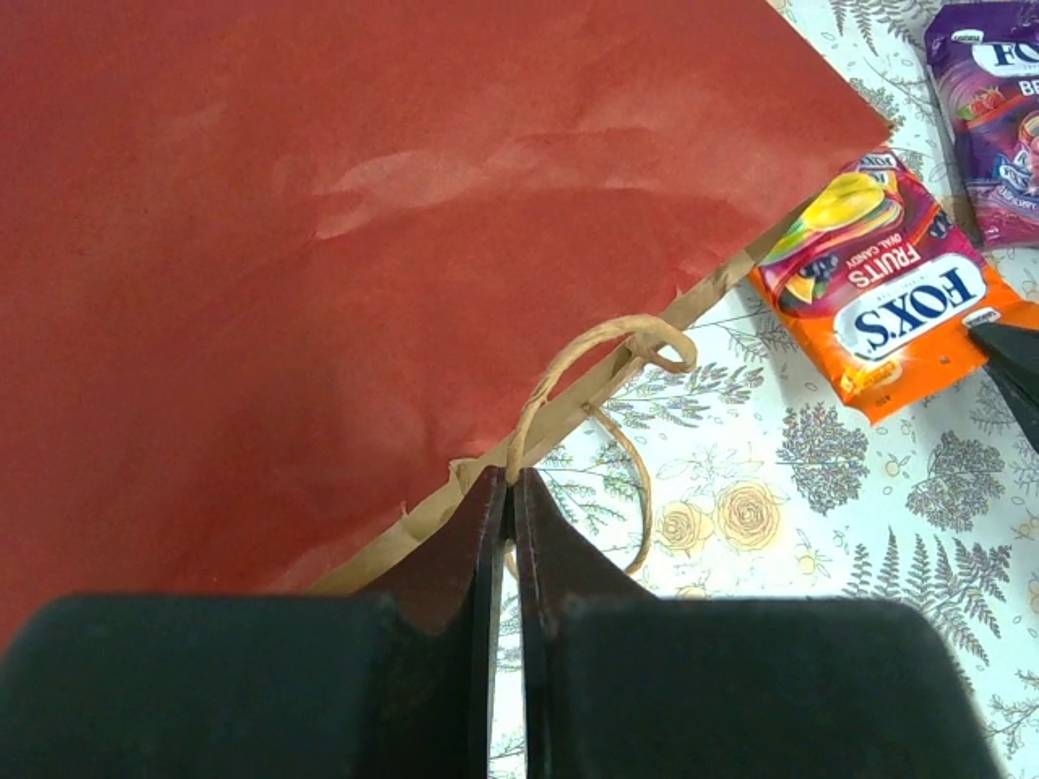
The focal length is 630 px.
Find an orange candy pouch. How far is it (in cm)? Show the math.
Location: (879, 284)
Edge pixels: (817, 364), (959, 231)
Span in the image = sqrt((959 - 817)^2 + (364 - 231)^2) = 195 px
Physical span: about 11.1 cm
Depth = focal length * physical span / span in the image = 630 * 11.1 / 195 = 35.9 cm
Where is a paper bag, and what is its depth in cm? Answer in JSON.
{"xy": [309, 234], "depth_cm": 18.5}
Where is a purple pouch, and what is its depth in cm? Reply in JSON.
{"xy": [982, 47], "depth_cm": 40.6}
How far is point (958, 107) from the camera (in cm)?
40.1
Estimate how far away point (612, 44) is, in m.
0.212
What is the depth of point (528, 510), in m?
0.111
